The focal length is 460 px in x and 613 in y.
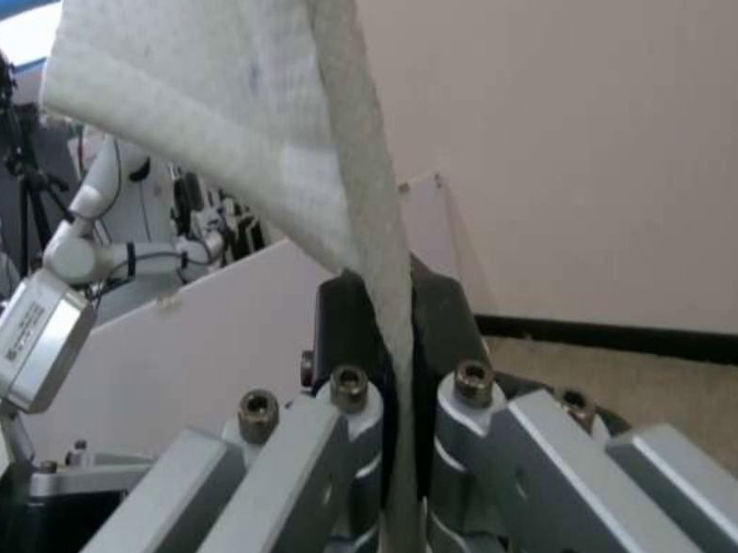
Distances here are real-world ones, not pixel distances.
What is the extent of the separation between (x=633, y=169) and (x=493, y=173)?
0.35 metres

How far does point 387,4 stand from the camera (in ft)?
4.55

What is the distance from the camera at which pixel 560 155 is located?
113.4cm

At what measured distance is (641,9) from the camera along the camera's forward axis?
934mm

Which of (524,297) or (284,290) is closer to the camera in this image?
(284,290)

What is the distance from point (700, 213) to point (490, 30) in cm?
55.9

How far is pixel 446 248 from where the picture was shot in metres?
1.40

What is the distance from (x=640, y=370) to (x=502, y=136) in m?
0.53

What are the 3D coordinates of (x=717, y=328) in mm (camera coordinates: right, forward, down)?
(717, 992, 80)

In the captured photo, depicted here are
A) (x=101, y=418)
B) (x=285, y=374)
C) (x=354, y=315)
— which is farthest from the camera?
(x=285, y=374)

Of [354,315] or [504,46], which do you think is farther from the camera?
[504,46]

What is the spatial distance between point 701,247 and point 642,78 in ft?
0.93

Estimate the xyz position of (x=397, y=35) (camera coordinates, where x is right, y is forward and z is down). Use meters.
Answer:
(0.087, 1.390, -0.551)

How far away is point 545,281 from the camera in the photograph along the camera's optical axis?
125.6 cm

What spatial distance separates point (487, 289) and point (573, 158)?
0.40 m

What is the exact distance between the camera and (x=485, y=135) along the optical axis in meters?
1.27

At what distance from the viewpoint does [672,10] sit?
35.42 inches

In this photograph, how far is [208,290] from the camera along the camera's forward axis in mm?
919

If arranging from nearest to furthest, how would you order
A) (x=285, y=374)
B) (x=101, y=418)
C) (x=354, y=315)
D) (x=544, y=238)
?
(x=354, y=315) < (x=101, y=418) < (x=285, y=374) < (x=544, y=238)

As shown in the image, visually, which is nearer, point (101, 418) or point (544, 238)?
point (101, 418)

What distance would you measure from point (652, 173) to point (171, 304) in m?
1.01

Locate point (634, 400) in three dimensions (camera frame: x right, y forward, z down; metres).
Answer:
(0.540, 0.971, 0.189)

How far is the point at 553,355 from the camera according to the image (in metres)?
1.22
